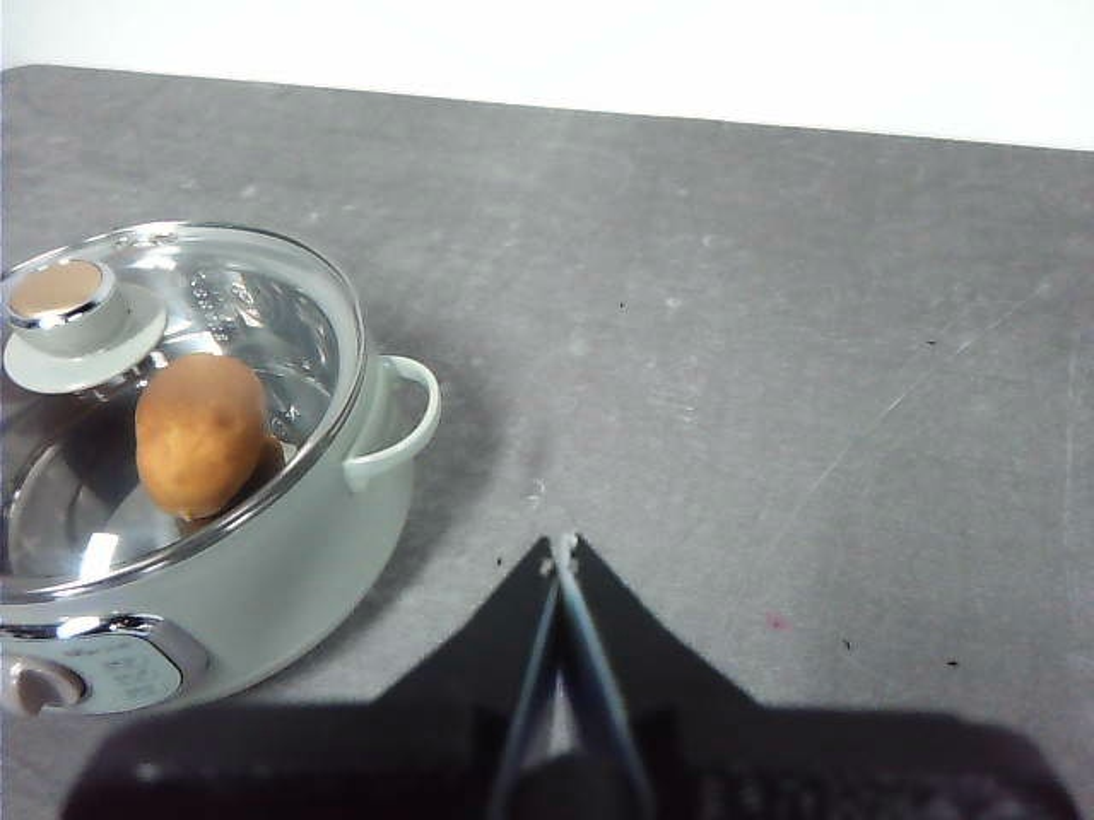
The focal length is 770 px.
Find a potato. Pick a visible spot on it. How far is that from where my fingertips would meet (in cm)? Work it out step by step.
Where the fingertips would meet: at (559, 556), depth ≈ 13.4 cm
Potato: at (202, 405), depth ≈ 39.3 cm
Ahead = object depth - fingertip depth = 39.3 - 13.4 = 25.9 cm
Right of the fingertips ≈ -18.2 cm
Down from the fingertips ≈ -2.7 cm
Total distance = sqrt(ahead^2 + right^2 + down^2) = sqrt(25.9^2 + (-18.2)^2 + (-2.7)^2) = 31.8 cm
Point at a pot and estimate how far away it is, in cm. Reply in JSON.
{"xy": [134, 607], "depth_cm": 30.9}
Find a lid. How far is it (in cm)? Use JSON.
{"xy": [105, 308], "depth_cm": 32.9}
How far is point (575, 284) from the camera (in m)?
0.610
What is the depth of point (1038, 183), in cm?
67.1
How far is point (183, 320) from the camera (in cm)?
44.7
